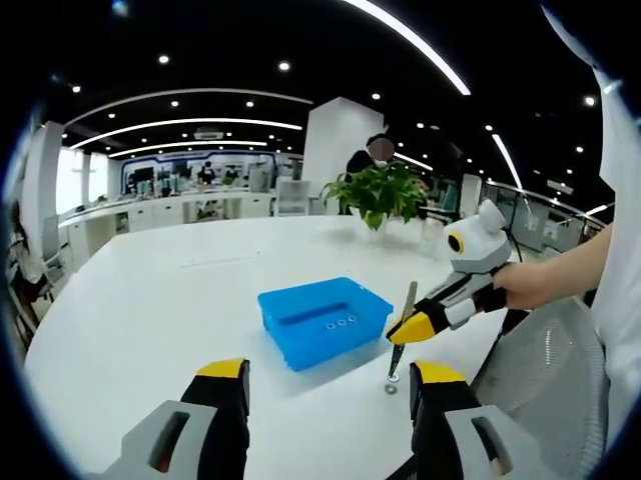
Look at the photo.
From the camera's point of view, is the surface at <379, 99> or the surface at <399, 355> farther away?

I'd go with the surface at <379, 99>.

Which one's nearer, the surface at <417, 279> or the surface at <476, 220>?

I'd say the surface at <476, 220>.

How far from the camera would you say the surface at <479, 229> is?

That's 19.4 cm.

